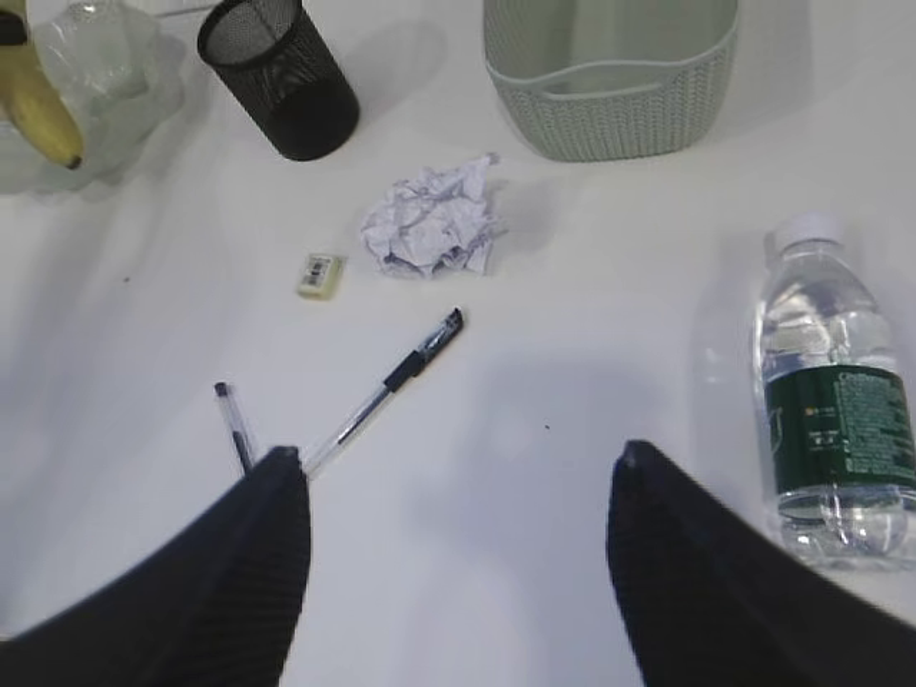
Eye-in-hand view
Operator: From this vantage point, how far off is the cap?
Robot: 37.5 cm from the camera.
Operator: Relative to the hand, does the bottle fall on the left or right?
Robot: My answer: right.
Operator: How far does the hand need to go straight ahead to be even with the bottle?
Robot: Around 17.0 cm forward.
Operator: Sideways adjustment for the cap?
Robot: Around 19.4 cm to the right.
